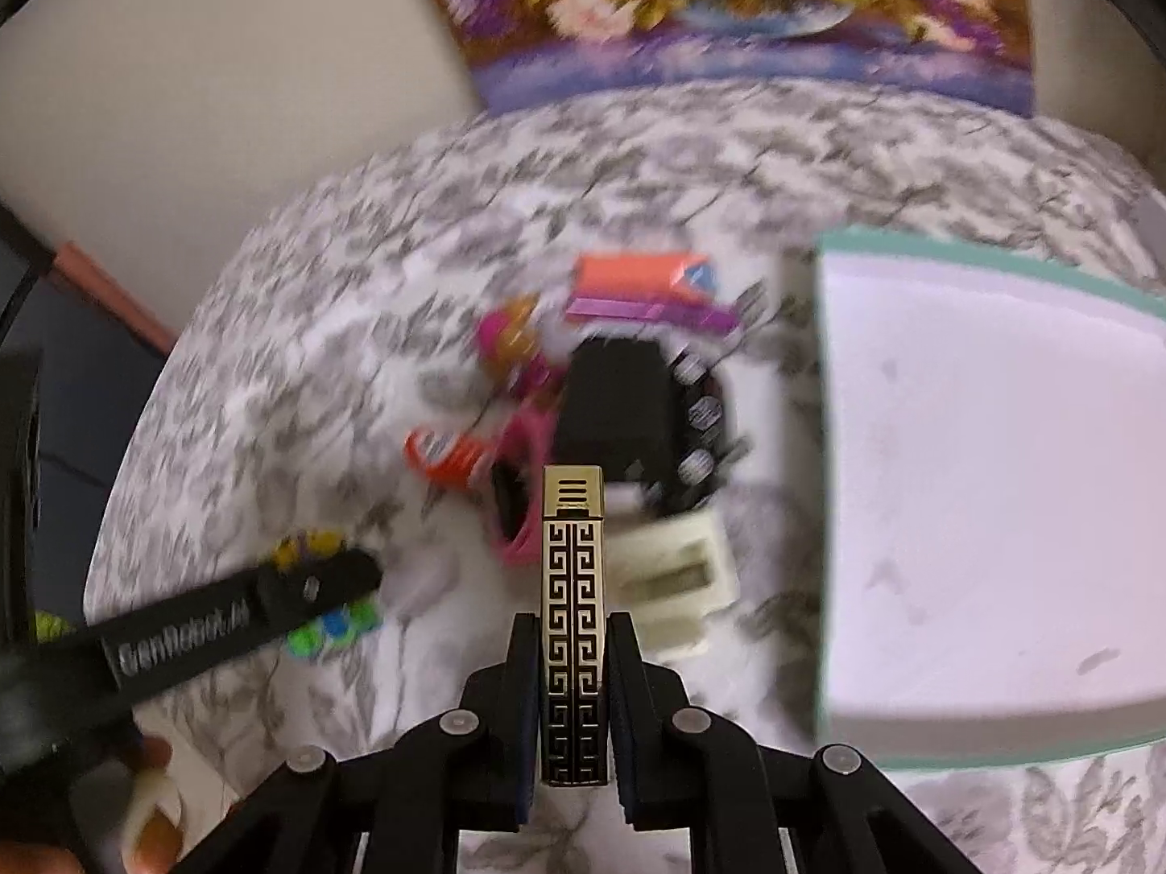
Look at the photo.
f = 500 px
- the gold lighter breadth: 15 mm
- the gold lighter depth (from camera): 104 mm
